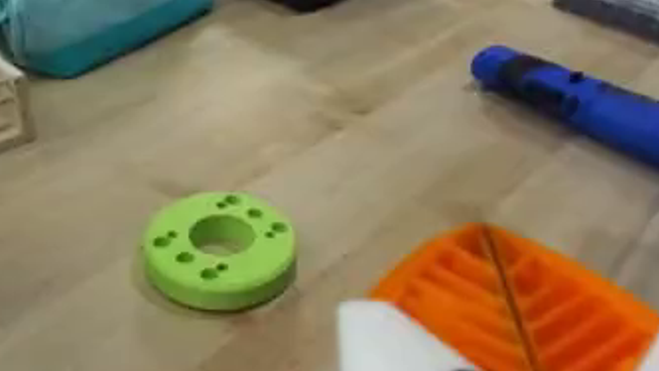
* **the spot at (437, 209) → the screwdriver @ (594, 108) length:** 17.3 centimetres
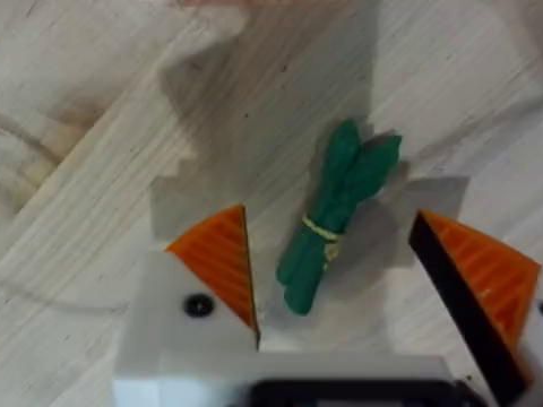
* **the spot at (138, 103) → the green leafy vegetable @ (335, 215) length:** 10.7 centimetres
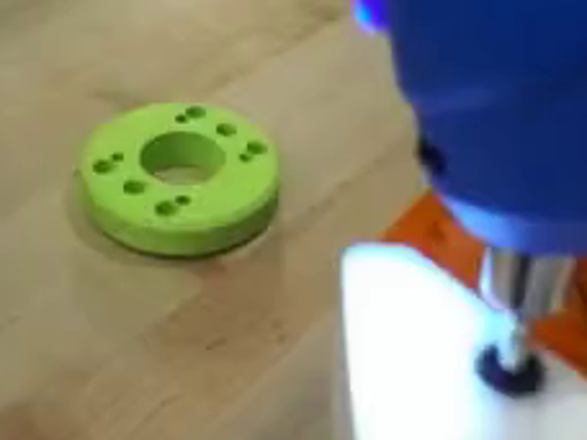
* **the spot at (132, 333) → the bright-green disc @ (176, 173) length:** 9.3 centimetres
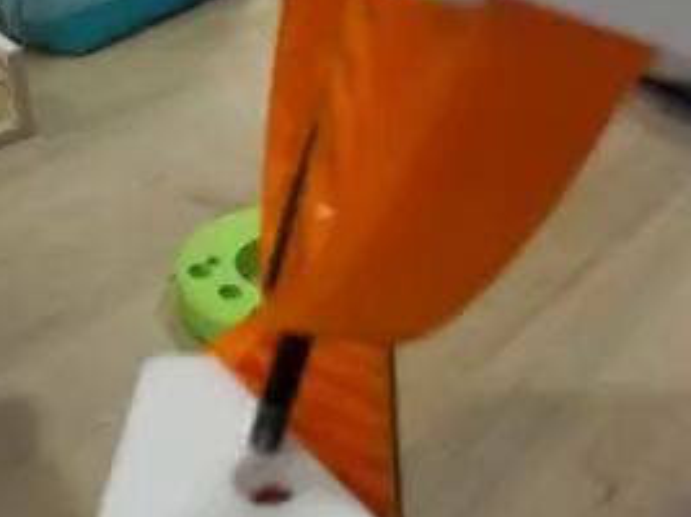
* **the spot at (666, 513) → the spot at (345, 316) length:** 28.5 centimetres
